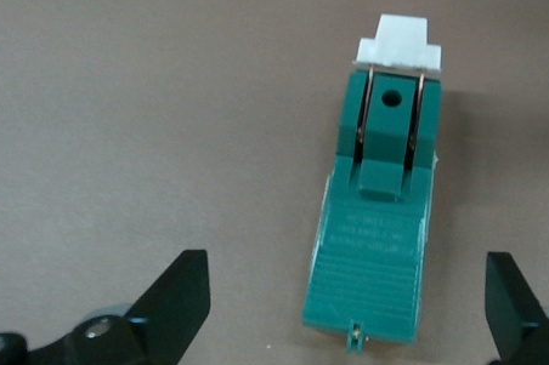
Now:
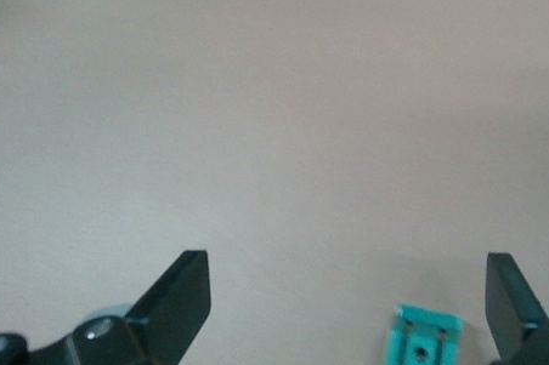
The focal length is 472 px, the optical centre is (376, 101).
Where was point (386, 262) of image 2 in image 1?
[339, 46]
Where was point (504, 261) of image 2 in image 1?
on the gripper
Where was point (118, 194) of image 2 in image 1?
out of view
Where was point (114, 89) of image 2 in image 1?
out of view
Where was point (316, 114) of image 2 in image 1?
out of view
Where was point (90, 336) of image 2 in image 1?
on the gripper
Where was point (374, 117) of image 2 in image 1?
out of view
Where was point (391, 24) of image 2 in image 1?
out of view
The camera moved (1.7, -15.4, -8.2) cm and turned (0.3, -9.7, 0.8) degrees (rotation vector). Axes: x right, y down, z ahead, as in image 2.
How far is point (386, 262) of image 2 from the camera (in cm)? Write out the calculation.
In image 1: (339, 46)
Lens distortion: small
With the camera's turn undone = (339, 46) rotated by (-0.3, 9.7, -0.8) degrees = (418, 48)
Shift in y = 48 − 262 = -214 px
Pixels from centre = 48 − 101 = -53 px
Depth = (focal length × move down − pixels from centre × move ahead) ÷ shift = (472 × (-15.4) − (-53) × (-8.2)) ÷ (-214) = (-7268.8 − 434.6) ÷ (-214) = -7703.4 ÷ (-214) = 36.0 cm
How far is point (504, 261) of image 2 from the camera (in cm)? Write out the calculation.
In image 1: it moves with the camera, so can't triangulate
Depth by eye ≈ 14.0 cm
